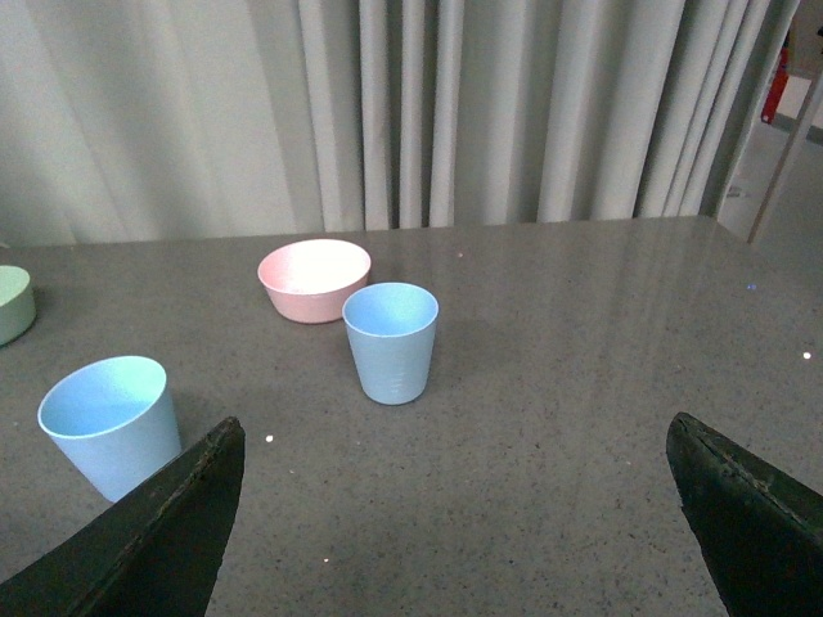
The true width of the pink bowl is 4.4 inches.
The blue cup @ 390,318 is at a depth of 17.7 inches.
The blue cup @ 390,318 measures 2.5 inches across.
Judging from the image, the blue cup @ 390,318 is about 4.0 inches long.
